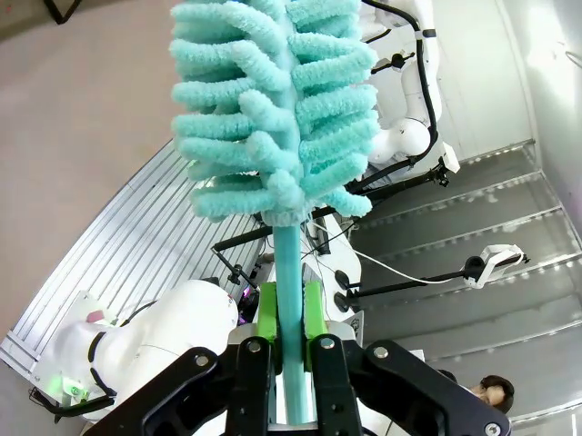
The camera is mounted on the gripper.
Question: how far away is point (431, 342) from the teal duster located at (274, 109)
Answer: 109.5 inches.

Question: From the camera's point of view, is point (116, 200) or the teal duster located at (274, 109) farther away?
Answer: Point (116, 200).

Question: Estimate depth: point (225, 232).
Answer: 40.9 inches.

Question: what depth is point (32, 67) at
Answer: 17.4 inches.

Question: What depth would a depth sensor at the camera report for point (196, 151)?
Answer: 3.6 inches.

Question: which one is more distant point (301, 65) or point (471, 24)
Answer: Point (471, 24).

